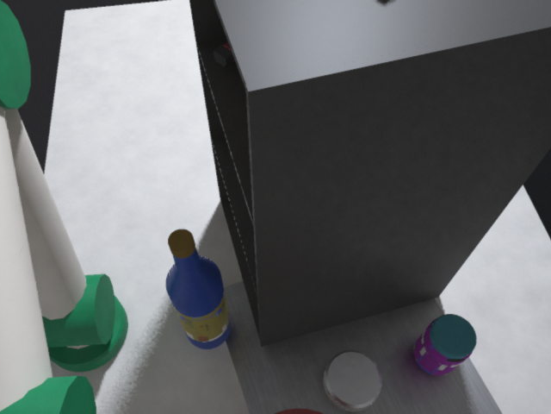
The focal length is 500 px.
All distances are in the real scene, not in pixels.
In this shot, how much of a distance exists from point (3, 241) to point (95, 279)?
30.4cm

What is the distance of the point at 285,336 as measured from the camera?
2.617 ft

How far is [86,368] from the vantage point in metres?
0.765

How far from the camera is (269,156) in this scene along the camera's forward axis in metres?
0.392

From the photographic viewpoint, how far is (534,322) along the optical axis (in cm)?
83.5

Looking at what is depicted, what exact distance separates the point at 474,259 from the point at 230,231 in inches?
17.33

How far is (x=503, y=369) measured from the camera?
793 mm

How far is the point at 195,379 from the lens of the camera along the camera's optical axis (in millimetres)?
777

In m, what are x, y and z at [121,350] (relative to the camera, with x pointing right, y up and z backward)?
(-0.251, -0.234, -0.799)

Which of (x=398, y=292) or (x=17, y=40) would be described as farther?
(x=398, y=292)

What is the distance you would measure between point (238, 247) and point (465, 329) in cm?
39.4

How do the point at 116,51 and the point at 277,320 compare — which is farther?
the point at 116,51

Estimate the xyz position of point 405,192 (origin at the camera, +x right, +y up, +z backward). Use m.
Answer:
(0.131, 0.014, -0.508)

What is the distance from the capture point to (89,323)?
27.11 inches

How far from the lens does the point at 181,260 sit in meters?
0.580

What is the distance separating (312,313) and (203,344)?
183mm

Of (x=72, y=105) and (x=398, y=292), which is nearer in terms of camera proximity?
(x=398, y=292)
